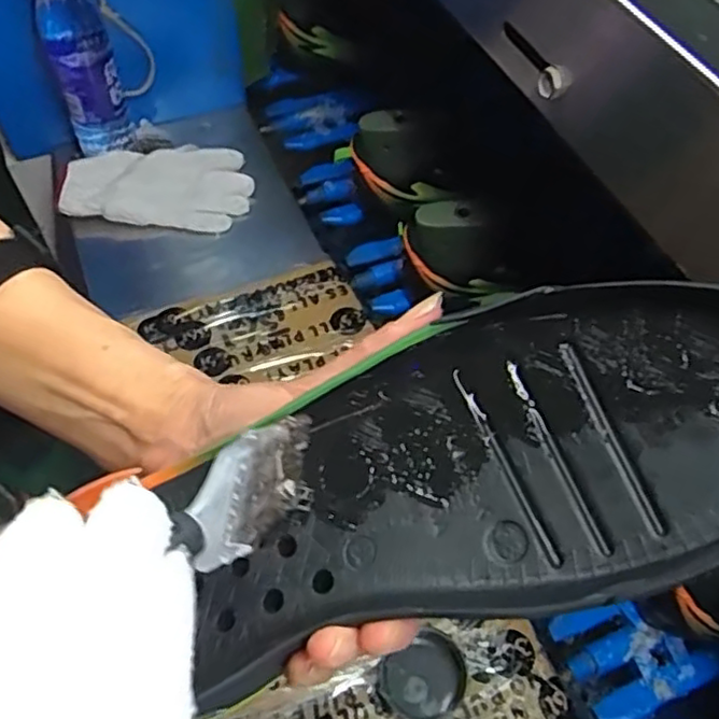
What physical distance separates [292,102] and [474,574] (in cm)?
80.5

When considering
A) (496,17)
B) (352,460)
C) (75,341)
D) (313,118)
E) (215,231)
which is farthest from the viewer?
(313,118)

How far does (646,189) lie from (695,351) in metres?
0.139

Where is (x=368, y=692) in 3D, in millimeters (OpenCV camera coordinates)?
(6, 236, 490)

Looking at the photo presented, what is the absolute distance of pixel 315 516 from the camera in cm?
24.1

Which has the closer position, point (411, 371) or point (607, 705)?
point (411, 371)

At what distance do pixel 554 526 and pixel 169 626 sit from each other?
119 millimetres

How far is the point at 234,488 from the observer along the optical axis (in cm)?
23.1

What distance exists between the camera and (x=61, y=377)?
289 millimetres

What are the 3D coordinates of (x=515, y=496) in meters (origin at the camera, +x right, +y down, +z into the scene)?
(0.051, 0.045, 0.228)

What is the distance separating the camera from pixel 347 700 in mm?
487

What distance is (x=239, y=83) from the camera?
2.760 ft

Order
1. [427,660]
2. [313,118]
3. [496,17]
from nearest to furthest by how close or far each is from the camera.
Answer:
[496,17]
[427,660]
[313,118]

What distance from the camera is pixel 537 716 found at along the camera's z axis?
0.486 m

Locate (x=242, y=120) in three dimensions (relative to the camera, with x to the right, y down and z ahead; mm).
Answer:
(-145, -297, 858)

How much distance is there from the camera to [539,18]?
353 millimetres

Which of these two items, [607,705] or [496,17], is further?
[607,705]

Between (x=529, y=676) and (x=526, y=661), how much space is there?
0.033 ft

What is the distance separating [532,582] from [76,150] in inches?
30.15

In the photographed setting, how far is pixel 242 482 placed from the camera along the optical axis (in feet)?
0.764

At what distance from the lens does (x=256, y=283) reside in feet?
2.275

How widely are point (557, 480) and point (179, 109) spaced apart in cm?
78.9
